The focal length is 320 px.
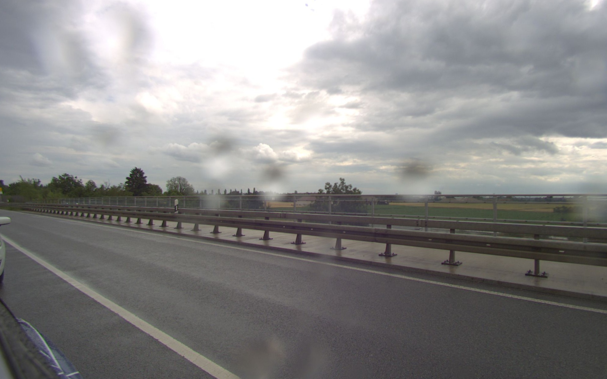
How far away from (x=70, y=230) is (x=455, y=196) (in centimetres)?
1574

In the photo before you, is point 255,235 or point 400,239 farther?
point 255,235

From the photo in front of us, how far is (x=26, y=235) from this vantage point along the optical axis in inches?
499

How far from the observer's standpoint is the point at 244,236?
1048 cm

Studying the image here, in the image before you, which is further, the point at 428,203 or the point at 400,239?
the point at 428,203

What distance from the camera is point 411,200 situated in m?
10.0

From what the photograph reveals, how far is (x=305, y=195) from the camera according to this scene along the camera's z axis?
42.1 feet

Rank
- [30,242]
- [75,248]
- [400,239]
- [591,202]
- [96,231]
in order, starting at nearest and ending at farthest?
[400,239], [591,202], [75,248], [30,242], [96,231]

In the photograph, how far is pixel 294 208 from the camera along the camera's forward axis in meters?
13.2

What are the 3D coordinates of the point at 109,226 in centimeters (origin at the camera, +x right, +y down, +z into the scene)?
(-979, 180, 1584)

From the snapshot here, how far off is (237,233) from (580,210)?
9713 mm

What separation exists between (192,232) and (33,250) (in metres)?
4.61

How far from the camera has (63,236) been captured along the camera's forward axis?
11.9 meters

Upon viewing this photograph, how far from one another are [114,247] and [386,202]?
834cm

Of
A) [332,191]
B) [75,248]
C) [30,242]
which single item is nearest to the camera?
[75,248]

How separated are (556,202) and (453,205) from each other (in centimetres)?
231

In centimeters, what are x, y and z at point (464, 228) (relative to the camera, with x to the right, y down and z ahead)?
(302, 71, 602)

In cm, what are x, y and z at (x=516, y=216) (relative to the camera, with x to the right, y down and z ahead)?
(544, 67, 822)

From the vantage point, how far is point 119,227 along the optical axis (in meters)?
15.0

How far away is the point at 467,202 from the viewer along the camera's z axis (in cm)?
899

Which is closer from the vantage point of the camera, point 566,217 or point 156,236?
point 566,217

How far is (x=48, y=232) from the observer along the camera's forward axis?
1360 cm

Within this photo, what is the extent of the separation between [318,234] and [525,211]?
5.22m
